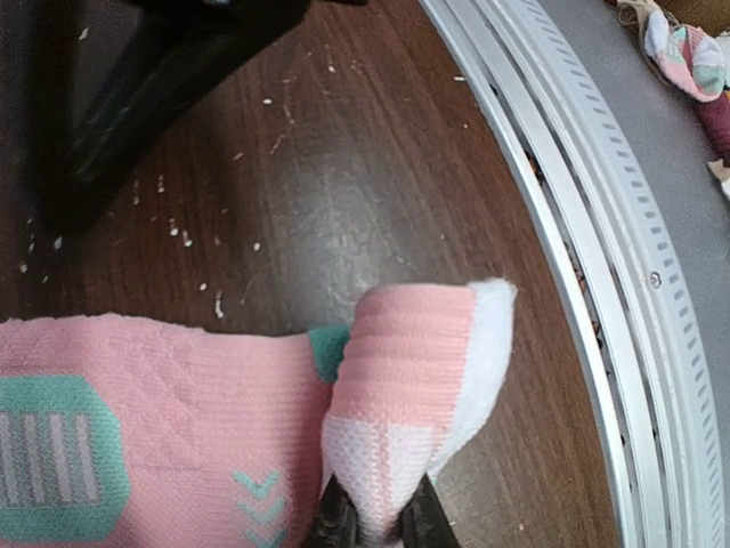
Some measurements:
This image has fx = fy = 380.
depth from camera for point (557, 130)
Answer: I'd estimate 19.1 centimetres.
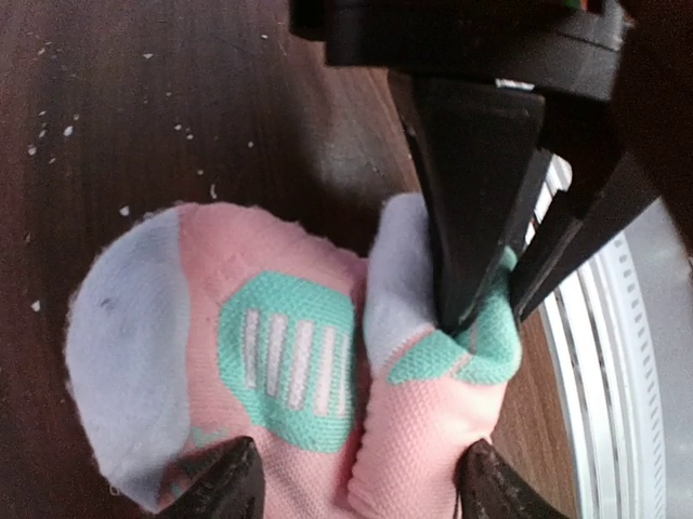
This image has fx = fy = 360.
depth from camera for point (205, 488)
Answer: I'd estimate 6.5 centimetres.
